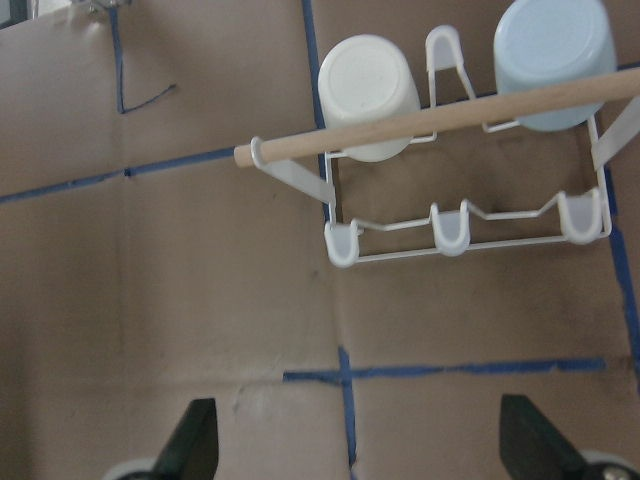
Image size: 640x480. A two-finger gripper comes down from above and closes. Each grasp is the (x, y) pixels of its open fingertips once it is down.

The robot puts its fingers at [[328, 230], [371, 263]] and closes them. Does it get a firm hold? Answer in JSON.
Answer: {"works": false, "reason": "blocked"}

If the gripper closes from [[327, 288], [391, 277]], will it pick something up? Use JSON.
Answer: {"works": false, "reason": "slips"}

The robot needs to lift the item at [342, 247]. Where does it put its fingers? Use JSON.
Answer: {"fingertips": [[323, 247], [377, 246]]}

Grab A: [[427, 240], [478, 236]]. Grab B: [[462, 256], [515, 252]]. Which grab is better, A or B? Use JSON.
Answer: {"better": "A", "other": "finger_hits_object"}

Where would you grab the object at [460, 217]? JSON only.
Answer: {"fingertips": [[422, 234], [483, 225]]}

